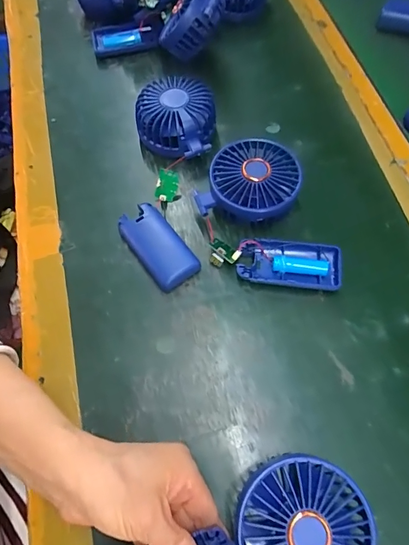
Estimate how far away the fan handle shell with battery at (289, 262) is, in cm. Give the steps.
Opposite edges: (236, 263), (342, 274)
Actual span: about 10.0 cm
Span in pixels = sqrt((342 - 236)^2 + (274 - 263)^2) = 107 px
Focal length: about 390 px
Depth = focal length * actual span / span in pixels = 390 * 10.0 / 107 = 36.4 cm
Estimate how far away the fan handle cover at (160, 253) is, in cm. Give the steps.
Opposite edges: (124, 215), (178, 286)
Actual span: about 8.7 cm
Span in pixels = sqrt((178 - 124)^2 + (286 - 215)^2) = 89 px
Depth = focal length * actual span / span in pixels = 390 * 8.7 / 89 = 38.1 cm
